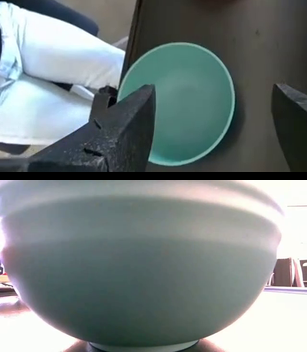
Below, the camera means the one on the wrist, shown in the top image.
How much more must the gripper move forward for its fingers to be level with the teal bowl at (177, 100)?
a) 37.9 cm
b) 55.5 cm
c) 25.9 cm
c
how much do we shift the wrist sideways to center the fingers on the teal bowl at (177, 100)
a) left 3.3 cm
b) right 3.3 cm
a
